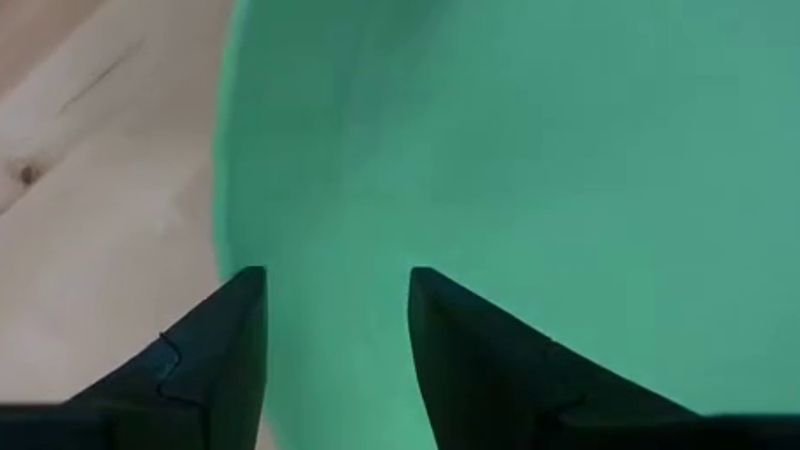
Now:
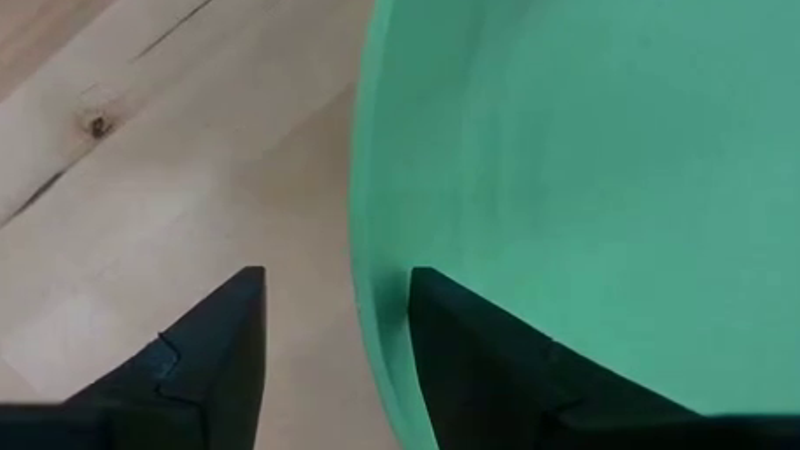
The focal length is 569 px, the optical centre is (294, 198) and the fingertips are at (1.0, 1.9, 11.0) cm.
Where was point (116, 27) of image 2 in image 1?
[39, 87]
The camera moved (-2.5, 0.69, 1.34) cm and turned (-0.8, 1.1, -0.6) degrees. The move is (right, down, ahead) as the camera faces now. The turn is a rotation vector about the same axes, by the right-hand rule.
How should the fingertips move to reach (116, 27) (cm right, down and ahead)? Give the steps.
Match in image 1: (39, 87)
Lens distortion: small
Without the rotation = (39, 87) rotated by (0.8, -1.1, 0.6) degrees = (26, 75)
Disparity in x = 26 - 116 = -90 px
Pixels from centre = 26 - 294 = -268 px
Depth = (focal length * move right - pixels from centre * move ahead) / disparity = (569 * (-2.5) - (-268) * 1.34) / (-90) = (-1422.5 - (-359.12)) / (-90) = -1063.38 / (-90) = 11.8 cm
Right of the camera = (x - centre x) * depth / focal length = (116 - 294) * 11.8 / 569 = -3.7 cm
Down from the camera = (y - centre y) * depth / focal length = (27 - 198) * 11.8 / 569 = -3.5 cm
Offset = (right, down, depth) - fingertips = (-3.7, -3.5, 11.8) - (1.0, 1.9, 11.0) = (-4.7, -5.4, 0.8) cm
Would closing now pinch that exact spot? no
